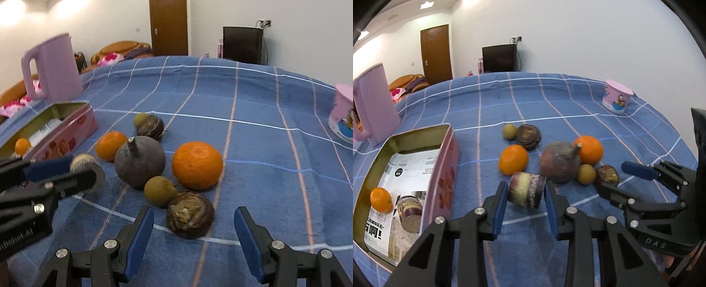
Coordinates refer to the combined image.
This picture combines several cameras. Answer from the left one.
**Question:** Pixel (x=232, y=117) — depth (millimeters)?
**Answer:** About 262mm.

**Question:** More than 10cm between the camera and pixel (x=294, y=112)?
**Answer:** Yes.

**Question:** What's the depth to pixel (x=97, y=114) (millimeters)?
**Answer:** About 320mm.

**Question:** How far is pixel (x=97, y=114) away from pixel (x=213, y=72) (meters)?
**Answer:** About 0.258m.

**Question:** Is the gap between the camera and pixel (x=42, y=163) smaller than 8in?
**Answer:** Yes.

